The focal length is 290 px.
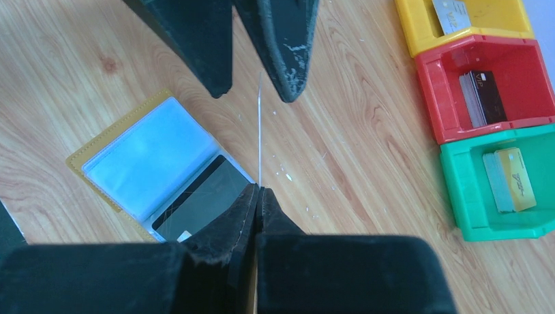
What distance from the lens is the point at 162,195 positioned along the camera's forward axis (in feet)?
0.78

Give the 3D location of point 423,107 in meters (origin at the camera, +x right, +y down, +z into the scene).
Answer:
(0.203, -0.069, 0.410)

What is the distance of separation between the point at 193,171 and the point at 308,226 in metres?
0.13

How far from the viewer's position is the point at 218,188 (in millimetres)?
260

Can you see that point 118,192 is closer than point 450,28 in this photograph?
Yes

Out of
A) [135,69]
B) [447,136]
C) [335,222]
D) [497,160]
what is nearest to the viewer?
[135,69]

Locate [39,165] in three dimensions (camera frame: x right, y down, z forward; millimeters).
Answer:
(-184, 6, 220)

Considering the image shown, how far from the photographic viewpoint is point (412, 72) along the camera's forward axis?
0.42 meters

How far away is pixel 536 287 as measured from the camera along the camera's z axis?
428mm

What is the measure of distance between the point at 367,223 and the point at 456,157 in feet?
0.46

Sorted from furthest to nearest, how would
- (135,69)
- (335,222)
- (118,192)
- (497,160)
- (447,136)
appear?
(497,160) > (447,136) > (335,222) > (135,69) > (118,192)

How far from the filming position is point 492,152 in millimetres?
423

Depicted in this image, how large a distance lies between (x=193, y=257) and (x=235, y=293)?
24mm

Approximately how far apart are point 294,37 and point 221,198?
0.588 ft

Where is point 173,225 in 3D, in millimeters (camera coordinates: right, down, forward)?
(-86, 56, 238)

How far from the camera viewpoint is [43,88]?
23.1 centimetres

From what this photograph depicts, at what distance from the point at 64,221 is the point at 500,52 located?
543mm

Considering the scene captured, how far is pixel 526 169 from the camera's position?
1.419 ft

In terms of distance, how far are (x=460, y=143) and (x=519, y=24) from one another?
22.1 cm

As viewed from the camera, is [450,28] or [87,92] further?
[450,28]

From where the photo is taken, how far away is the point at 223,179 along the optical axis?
26.3 centimetres

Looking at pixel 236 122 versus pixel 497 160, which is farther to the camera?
pixel 497 160

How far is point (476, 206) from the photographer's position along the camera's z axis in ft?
1.14
